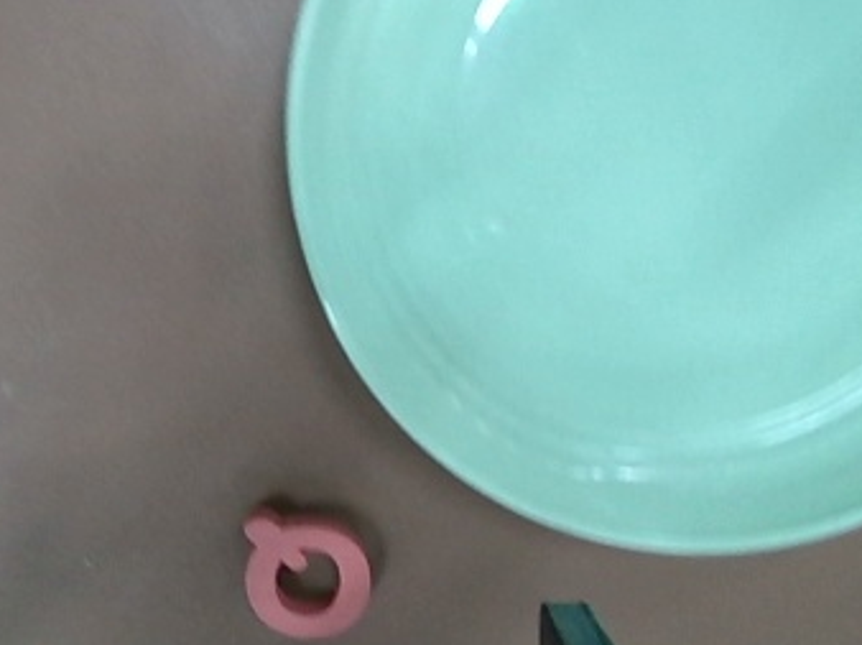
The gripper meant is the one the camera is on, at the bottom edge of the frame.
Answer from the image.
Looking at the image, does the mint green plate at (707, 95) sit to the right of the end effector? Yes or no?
yes

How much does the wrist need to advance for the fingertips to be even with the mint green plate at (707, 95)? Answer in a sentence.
Along where the gripper points, the separation between its tips and the mint green plate at (707, 95) is 3.3 inches.

